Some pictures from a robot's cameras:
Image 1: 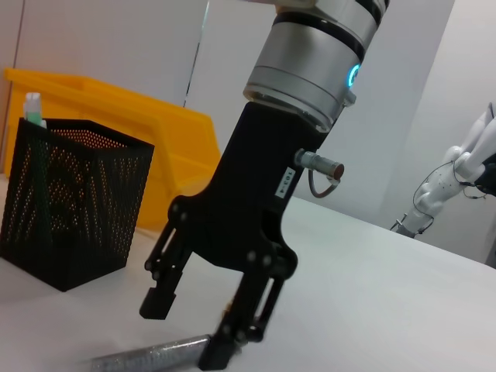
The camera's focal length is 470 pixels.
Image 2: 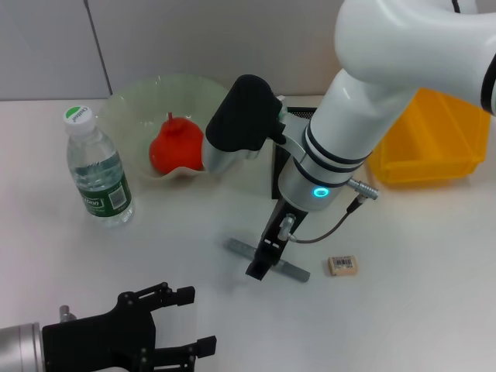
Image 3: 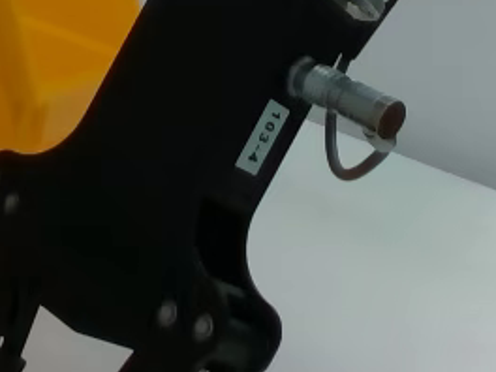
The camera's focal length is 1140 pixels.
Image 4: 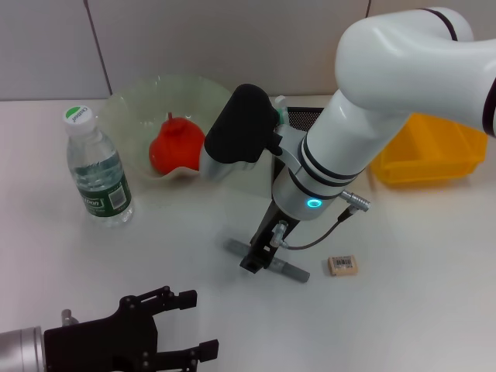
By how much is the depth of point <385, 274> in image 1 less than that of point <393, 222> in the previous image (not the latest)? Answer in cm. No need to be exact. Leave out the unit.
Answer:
9
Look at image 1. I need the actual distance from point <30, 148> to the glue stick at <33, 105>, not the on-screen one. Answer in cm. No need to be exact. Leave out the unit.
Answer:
3
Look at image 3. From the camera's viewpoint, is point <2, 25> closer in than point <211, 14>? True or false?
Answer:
False
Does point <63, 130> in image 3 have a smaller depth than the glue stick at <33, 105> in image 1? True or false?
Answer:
False
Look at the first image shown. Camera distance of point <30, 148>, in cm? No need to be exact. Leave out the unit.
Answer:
34
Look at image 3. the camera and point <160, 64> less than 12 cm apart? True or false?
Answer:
False
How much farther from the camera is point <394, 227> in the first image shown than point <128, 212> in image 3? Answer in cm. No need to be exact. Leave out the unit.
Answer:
192
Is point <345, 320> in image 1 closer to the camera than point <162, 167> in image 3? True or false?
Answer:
False
